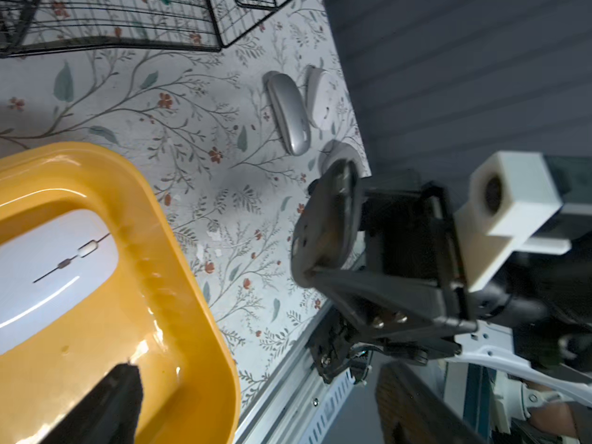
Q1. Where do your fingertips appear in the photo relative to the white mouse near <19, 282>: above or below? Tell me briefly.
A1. In the photo, the fingertips are below the white mouse near <19, 282>.

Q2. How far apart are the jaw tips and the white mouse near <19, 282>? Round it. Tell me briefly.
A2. About 0.17m straight-line.

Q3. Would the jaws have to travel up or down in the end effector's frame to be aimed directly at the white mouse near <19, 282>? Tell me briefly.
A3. It's down.

